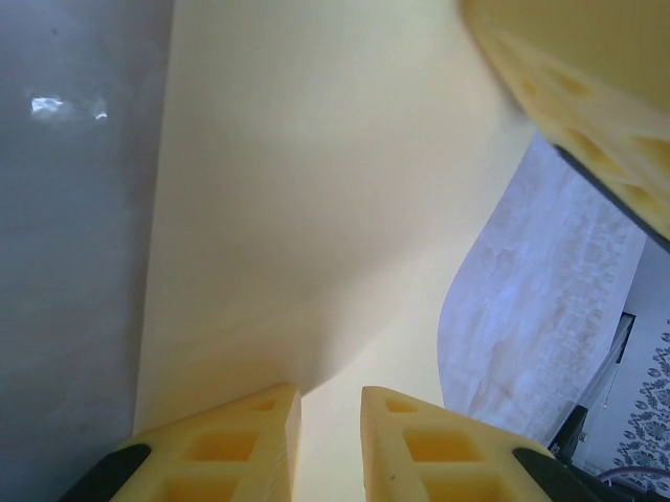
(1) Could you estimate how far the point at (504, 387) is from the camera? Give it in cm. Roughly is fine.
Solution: 21cm
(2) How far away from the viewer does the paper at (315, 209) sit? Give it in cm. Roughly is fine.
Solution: 8cm
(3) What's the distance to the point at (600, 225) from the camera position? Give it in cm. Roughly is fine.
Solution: 26cm
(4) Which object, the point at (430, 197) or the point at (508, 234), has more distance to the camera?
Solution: the point at (508, 234)
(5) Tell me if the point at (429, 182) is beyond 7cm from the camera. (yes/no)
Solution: yes
